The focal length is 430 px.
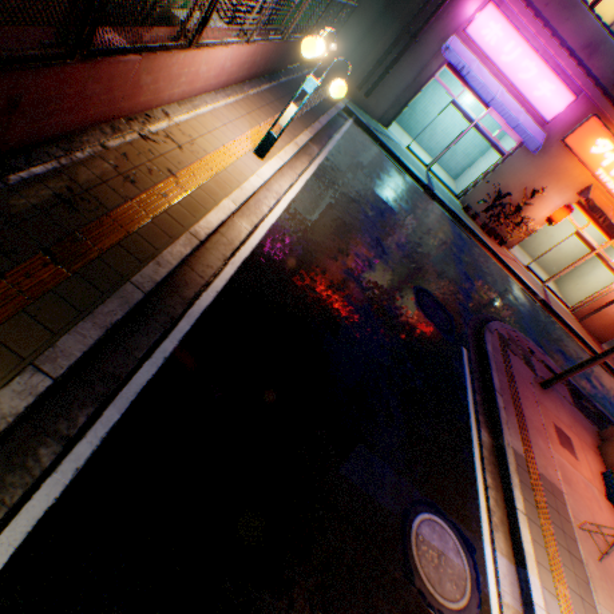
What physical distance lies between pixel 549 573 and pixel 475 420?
2552 mm

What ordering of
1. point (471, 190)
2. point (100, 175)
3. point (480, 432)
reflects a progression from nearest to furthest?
point (100, 175) → point (480, 432) → point (471, 190)

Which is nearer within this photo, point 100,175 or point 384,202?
point 100,175

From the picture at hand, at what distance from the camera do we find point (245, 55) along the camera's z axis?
875 centimetres

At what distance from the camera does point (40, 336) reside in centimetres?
339

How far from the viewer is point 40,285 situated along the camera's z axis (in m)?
3.66

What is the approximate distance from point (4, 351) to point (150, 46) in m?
4.10

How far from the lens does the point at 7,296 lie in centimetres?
340

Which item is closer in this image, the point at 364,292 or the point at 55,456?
the point at 55,456

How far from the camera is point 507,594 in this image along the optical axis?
570cm

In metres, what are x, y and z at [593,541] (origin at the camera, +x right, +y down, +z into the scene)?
(4.94, 4.06, 7.61)

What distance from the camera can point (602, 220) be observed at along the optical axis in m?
17.2

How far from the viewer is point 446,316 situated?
10394 mm

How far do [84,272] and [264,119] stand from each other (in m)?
6.91

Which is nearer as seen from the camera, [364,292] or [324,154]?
[364,292]

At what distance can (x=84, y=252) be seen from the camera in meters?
4.18

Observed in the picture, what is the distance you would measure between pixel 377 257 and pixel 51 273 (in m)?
7.21

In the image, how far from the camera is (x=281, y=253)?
714cm

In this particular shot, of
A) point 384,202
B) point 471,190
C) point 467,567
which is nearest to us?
point 467,567

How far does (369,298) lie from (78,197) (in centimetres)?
533

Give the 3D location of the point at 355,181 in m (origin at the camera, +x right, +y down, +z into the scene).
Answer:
(1.30, -3.47, 12.04)

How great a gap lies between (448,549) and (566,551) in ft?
9.50

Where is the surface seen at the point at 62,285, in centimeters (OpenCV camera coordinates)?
(-225, -20, 380)
